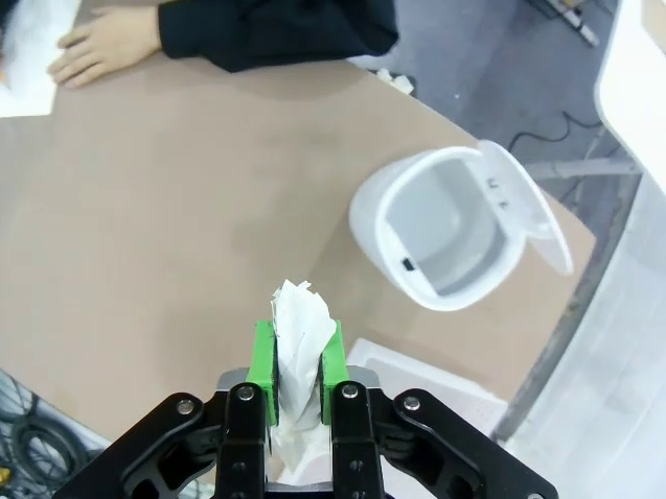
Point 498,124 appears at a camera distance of 1330 millimeters.
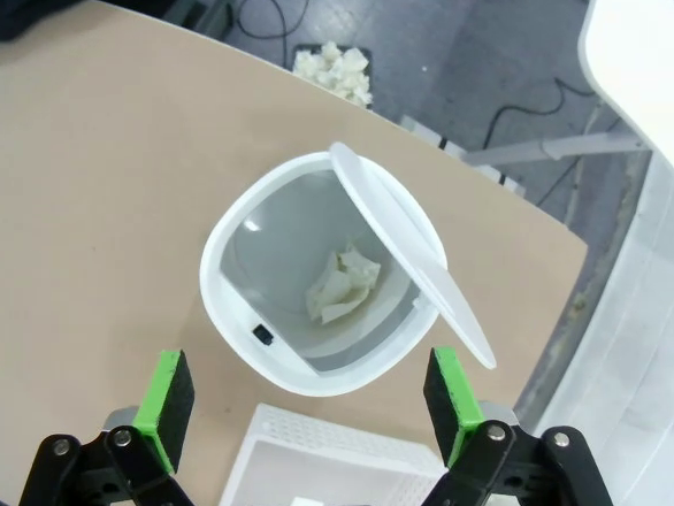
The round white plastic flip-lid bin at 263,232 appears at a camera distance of 343 millimeters.
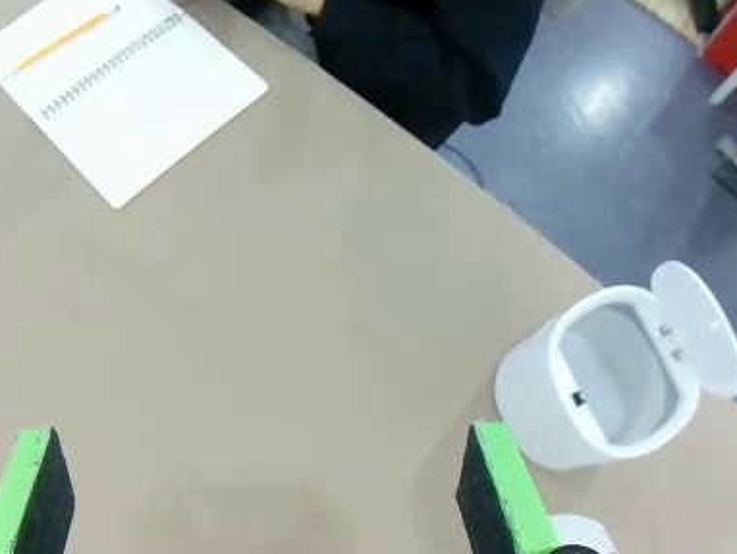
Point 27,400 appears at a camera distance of 580 millimeters.
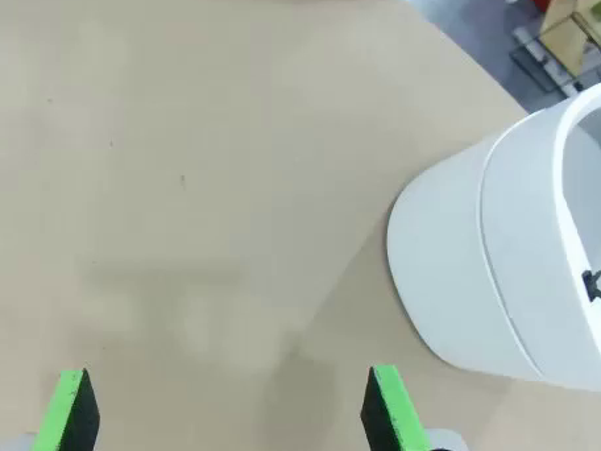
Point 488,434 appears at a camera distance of 279 millimeters.
